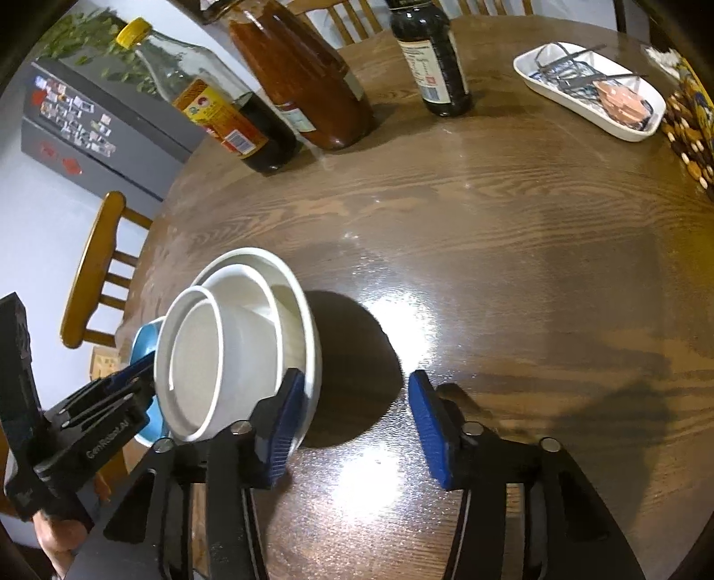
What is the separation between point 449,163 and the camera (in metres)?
0.174

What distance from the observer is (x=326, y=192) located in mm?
221

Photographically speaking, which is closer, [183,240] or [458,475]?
[458,475]

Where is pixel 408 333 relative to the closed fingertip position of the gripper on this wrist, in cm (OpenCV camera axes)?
(3.0, -2.0, 2.5)

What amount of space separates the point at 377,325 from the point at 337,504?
0.118m

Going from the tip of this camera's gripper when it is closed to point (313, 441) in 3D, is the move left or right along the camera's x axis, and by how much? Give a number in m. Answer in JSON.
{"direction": "left", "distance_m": 0.027}

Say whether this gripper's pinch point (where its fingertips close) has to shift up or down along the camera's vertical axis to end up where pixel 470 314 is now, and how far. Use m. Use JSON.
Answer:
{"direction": "up", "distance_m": 0.031}

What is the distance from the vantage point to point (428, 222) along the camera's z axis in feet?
0.554

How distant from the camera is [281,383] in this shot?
104 millimetres

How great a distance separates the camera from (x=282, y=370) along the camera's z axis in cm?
11.2

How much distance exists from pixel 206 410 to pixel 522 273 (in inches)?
7.59

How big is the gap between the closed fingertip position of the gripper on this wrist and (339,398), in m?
0.040

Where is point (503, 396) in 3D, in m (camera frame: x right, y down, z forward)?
(0.076, 0.047, 0.121)

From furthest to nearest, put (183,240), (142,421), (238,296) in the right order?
1. (183,240)
2. (238,296)
3. (142,421)

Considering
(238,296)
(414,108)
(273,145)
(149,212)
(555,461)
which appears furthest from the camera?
(149,212)

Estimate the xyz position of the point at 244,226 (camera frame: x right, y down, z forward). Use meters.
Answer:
(-0.116, -0.083, 0.265)

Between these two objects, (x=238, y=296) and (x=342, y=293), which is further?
(x=342, y=293)

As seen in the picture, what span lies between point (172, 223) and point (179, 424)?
409 mm

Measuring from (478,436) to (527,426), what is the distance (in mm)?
66

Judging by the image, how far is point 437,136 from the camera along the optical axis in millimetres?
186

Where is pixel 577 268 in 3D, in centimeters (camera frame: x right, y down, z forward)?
(12.6, -2.1, 11.7)

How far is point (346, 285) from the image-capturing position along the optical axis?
184 mm

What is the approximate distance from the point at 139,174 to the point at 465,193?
60.11 inches

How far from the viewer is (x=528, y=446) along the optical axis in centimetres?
6.6

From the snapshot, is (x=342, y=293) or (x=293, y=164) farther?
(x=293, y=164)

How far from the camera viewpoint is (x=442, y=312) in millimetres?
149

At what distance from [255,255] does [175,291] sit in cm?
24.1
